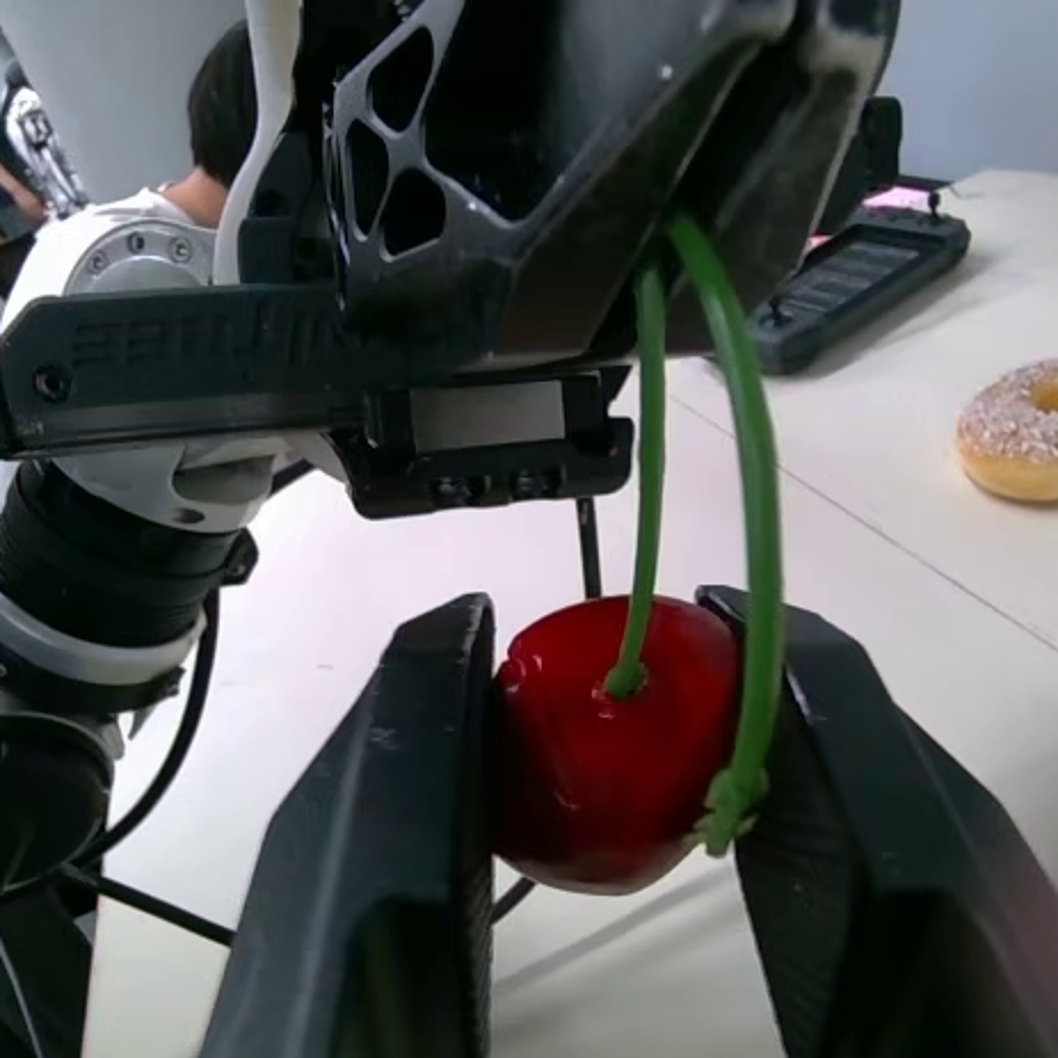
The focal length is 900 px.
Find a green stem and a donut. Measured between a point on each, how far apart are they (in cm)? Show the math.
Green stem: at (624, 679), depth ≈ 7.4 cm
Donut: at (1056, 428), depth ≈ 38.8 cm
Difference in the image plane ≈ 23.3 cm
Depth difference = 38.8 − 7.4 = 31.4 cm
Distance = √(difference in the image plane² + depth difference²) = √(23.3² + 31.4²) = 39.1 cm
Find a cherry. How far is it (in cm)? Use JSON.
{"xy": [604, 778], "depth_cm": 7.2}
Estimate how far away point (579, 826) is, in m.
0.073
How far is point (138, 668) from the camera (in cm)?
24.8
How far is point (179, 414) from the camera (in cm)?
9.8
